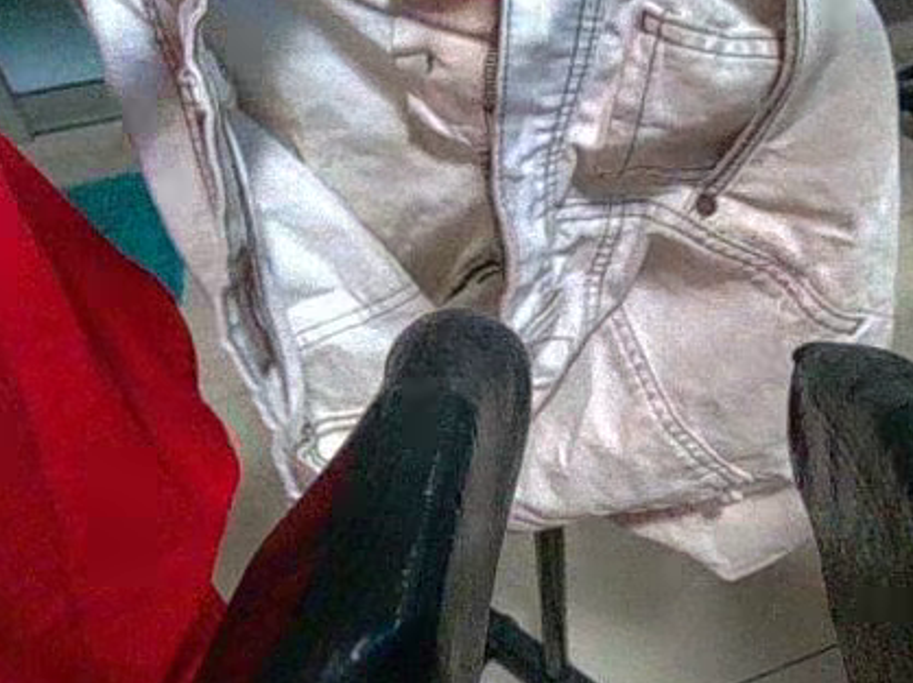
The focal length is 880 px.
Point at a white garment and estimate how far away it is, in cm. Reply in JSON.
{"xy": [627, 151], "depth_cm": 32.8}
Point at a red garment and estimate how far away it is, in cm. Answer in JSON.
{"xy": [60, 468], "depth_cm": 35.6}
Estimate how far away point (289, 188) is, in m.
0.381
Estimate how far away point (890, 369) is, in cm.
8.8
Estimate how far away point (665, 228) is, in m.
0.352
